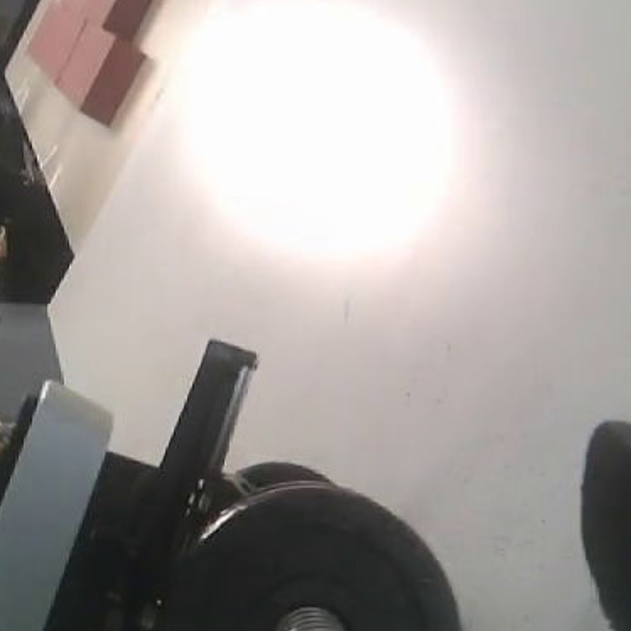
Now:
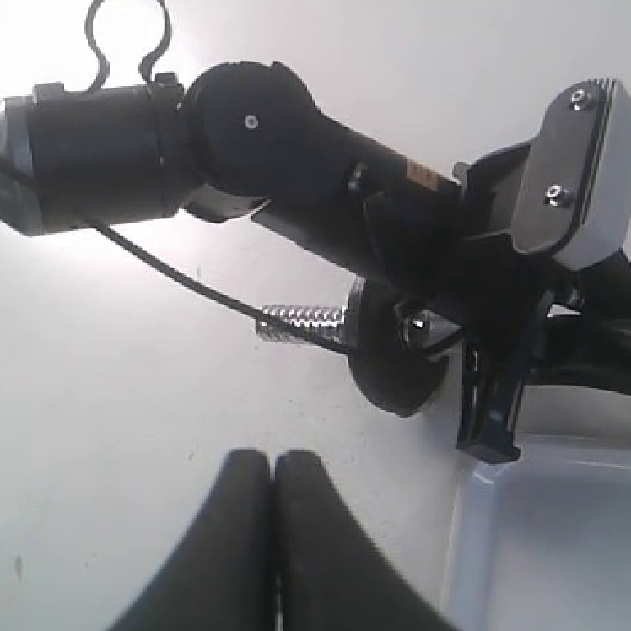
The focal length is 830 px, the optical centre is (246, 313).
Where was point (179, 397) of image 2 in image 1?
[342, 461]
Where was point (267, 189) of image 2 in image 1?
moved
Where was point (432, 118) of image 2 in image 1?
[610, 39]
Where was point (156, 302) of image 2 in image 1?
[313, 346]
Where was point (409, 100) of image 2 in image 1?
[577, 23]
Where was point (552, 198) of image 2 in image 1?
moved
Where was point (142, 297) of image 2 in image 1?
[300, 341]
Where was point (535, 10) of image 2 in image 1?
out of view
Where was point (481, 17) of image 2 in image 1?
out of view
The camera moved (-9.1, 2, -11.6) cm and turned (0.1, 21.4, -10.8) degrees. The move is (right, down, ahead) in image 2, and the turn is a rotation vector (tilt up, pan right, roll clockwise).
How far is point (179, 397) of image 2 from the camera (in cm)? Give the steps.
Same point in image 1: (342, 461)
Lens distortion: small
Without the rotation = (342, 461) rotated by (-0.1, -21.4, 10.8) degrees = (-3, 453)
Parallax in x = -3 - 179 = -182 px
Pixels from centre = -3 - 246 = -249 px
Depth = (focal length · move right - pixels from centre · move ahead) / parallax = (830 · (-9.1) - (-249) · (-11.6)) / (-182) = (-7553 - 2888.4) / (-182) = -10441.4 / (-182) = 57.4 cm
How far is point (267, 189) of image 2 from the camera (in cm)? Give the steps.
Same point in image 1: it moved, so can't triangulate
Depth by eye ≈ 33.5 cm
